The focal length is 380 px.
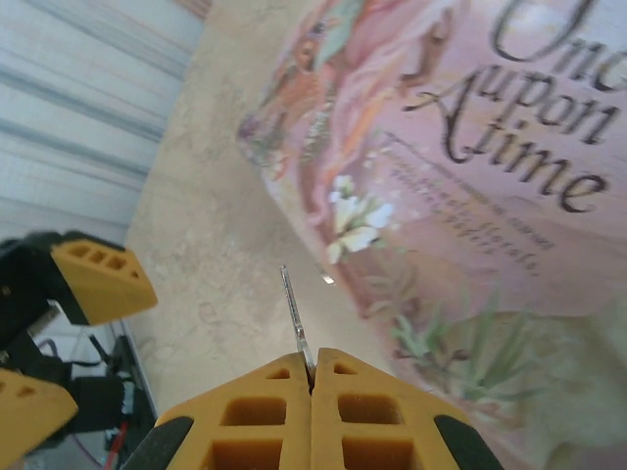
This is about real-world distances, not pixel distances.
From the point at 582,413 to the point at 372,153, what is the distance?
10.3 centimetres

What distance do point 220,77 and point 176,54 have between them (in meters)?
0.207

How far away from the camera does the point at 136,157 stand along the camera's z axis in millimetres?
662

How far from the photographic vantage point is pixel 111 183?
0.653 metres

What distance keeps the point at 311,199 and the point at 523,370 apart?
105 mm

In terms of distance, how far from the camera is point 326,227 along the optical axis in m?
0.159

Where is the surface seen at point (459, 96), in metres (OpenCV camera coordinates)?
(0.047, -0.045, 0.125)

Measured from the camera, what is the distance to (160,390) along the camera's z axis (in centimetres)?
43.0

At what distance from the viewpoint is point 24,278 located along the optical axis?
22.5 centimetres

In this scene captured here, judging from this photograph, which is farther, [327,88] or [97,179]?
[97,179]

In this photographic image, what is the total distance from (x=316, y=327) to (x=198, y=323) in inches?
7.04

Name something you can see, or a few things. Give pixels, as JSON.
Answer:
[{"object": "thin silvery key", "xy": [295, 315]}]

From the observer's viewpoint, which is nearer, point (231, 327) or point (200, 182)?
point (231, 327)

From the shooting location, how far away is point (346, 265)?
14.6cm

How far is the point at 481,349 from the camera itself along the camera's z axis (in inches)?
4.03

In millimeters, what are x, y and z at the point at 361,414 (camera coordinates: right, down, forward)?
(9, 35, 74)

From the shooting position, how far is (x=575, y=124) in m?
0.097
